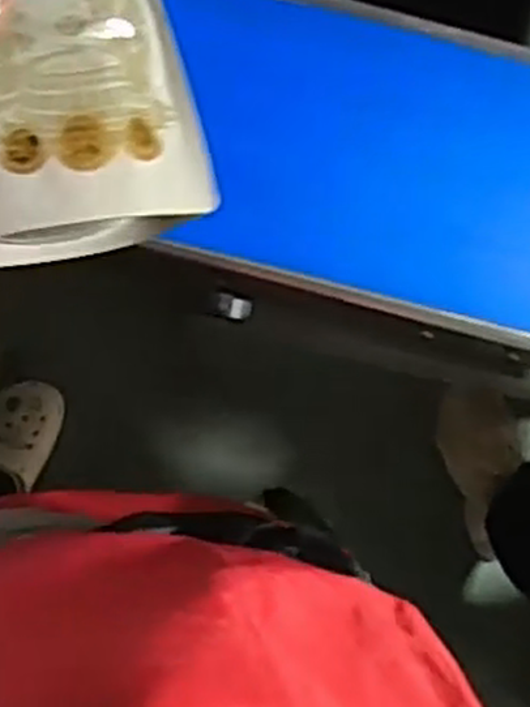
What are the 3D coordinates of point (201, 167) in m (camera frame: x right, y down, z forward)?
(-0.029, -0.085, 0.466)

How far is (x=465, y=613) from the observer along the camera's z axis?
1.478 m

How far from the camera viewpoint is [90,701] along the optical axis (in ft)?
0.769

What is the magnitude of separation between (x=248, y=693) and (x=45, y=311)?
1.152m

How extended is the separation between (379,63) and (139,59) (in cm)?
23.3

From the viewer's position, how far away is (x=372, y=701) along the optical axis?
11.97 inches

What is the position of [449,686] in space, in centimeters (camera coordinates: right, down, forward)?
(6.0, 11.0, 34.2)

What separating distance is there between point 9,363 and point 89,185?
37.65 inches

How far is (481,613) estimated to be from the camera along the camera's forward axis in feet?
4.804

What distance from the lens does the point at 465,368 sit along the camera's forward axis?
53.68 inches

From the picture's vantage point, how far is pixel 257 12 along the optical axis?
641 millimetres

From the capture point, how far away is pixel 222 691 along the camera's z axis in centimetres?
25.0

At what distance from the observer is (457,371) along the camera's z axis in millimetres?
1369

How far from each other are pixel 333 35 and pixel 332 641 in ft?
1.401

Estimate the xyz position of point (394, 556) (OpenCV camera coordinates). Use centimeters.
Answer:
(18.4, 29.1, 148.8)

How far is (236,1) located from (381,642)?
1.422ft

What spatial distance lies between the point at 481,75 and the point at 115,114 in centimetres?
27.0

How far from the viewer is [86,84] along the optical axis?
0.450m
